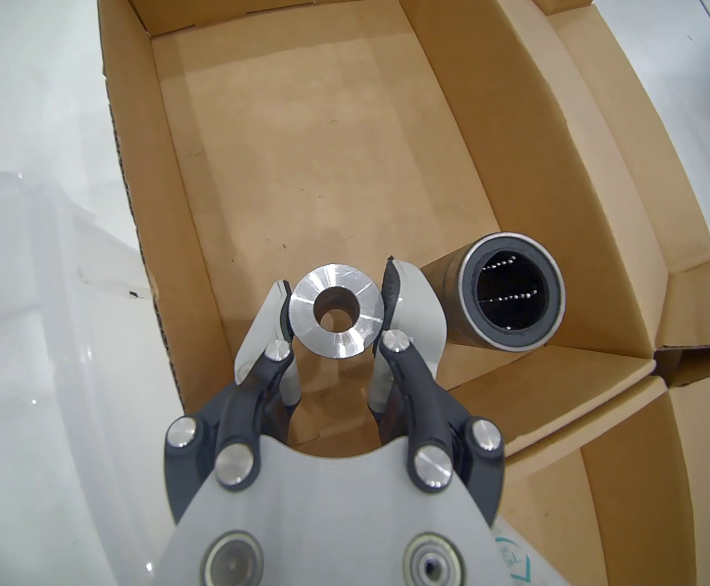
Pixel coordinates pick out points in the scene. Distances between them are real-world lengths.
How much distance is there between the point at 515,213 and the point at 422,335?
0.14 metres

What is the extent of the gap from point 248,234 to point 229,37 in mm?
155

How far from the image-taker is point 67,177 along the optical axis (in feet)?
0.54

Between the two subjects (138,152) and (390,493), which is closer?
(390,493)

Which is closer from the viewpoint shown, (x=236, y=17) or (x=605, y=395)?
(x=605, y=395)

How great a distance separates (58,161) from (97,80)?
0.07 meters

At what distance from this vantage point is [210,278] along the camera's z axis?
0.533ft

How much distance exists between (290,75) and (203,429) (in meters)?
0.22

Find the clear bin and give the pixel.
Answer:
(54, 332)

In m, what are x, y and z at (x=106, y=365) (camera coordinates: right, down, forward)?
(-0.144, 0.050, 0.154)

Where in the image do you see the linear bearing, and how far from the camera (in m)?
[510,292], 0.126 m

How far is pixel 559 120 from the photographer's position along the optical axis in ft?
0.43

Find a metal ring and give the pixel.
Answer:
(363, 302)

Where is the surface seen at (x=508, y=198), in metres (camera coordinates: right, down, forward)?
(0.113, -0.058, 0.177)

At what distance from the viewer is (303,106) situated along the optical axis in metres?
0.18

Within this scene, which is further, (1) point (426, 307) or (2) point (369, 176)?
(2) point (369, 176)

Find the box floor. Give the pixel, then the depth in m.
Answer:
(312, 138), 0.183 m

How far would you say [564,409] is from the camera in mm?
112

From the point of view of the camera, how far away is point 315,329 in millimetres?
103

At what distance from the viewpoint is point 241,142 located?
0.18 m

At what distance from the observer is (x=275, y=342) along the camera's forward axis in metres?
0.09
